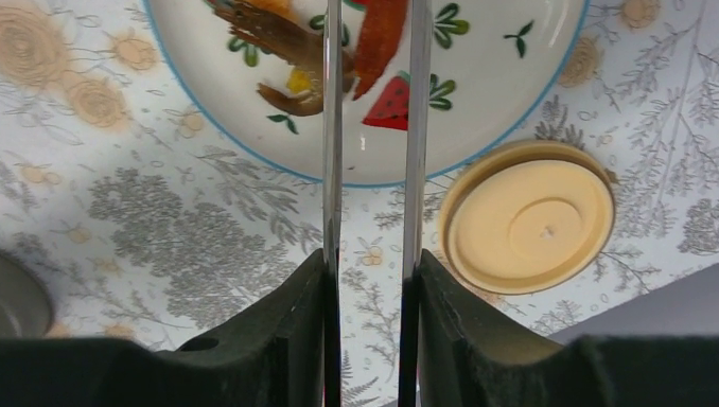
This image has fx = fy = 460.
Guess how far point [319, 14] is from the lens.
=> about 22.4 cm
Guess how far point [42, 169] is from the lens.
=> about 27.8 cm
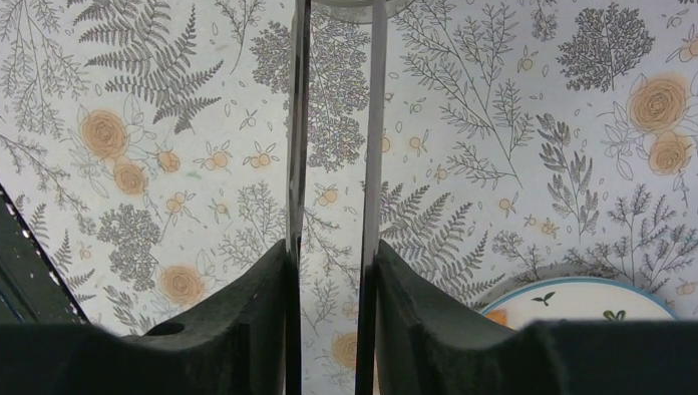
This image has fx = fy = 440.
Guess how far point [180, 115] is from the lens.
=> about 34.0 cm
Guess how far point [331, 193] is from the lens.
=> about 35.5 cm
